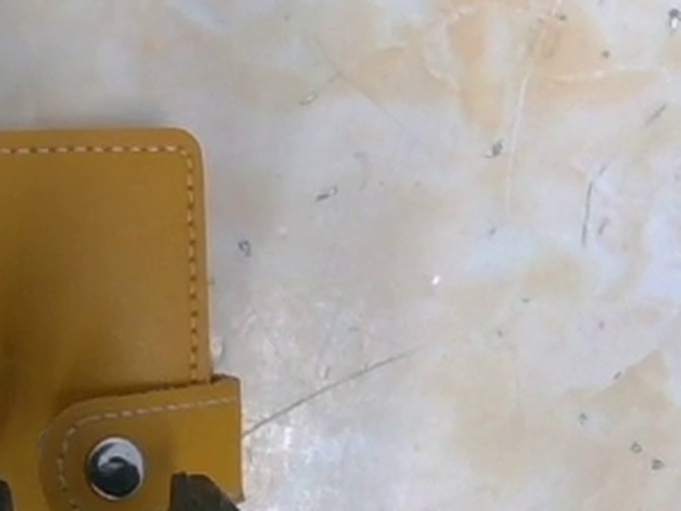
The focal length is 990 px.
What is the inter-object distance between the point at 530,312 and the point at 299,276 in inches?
1.79

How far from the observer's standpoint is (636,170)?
20.6 cm

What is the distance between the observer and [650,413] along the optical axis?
8.14 inches

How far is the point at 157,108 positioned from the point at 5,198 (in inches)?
1.34

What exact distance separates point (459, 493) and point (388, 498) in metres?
0.01

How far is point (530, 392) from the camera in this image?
0.653ft

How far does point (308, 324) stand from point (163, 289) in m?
0.03

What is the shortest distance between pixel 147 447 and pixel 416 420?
55 mm

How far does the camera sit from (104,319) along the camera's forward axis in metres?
0.16

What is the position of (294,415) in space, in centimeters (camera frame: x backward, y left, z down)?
(-18.4, 0.9, 3.0)

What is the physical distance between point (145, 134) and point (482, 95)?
0.07 m

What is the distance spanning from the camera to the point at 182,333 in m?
0.17

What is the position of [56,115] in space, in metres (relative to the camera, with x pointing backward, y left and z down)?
(-0.172, 0.050, -0.025)

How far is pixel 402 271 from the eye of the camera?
0.628 feet

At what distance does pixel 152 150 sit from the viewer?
165 mm

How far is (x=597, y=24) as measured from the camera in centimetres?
20.4

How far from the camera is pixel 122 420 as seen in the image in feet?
0.52

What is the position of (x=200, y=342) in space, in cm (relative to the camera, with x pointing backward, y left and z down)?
(-16.6, 2.4, 1.5)
